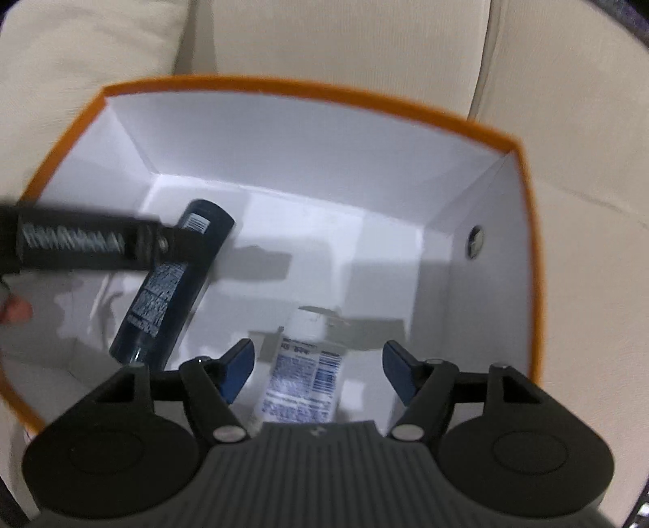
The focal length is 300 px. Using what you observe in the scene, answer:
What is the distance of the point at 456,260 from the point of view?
0.21m

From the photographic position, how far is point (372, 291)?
217 millimetres

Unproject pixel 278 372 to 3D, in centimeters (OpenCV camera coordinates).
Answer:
(-2.8, 6.0, 17.5)

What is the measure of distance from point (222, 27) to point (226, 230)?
0.26 metres

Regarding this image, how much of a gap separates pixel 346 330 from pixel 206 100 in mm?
178

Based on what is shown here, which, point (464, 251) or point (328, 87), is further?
point (464, 251)

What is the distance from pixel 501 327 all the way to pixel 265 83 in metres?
0.18

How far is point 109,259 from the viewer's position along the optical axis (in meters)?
0.10

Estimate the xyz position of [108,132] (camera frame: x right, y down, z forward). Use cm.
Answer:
(-17.1, -11.1, 17.5)

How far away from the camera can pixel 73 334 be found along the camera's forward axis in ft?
0.61

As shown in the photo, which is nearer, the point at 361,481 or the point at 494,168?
the point at 361,481

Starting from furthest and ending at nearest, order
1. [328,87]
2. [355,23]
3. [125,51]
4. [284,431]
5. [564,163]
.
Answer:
1. [564,163]
2. [355,23]
3. [125,51]
4. [328,87]
5. [284,431]

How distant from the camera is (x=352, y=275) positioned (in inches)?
8.70

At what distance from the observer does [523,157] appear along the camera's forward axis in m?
0.13

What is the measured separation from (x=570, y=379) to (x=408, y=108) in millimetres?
254

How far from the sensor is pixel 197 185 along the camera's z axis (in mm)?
249

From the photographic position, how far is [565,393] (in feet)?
0.60

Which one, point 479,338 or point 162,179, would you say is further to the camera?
point 162,179

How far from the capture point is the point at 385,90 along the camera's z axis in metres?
0.29

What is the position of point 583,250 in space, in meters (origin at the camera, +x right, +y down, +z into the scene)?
(0.292, -0.025, 0.250)

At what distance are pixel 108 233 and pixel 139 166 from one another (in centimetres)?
17.7

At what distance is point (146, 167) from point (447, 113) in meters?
0.26

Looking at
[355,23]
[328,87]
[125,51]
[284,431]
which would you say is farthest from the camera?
[355,23]
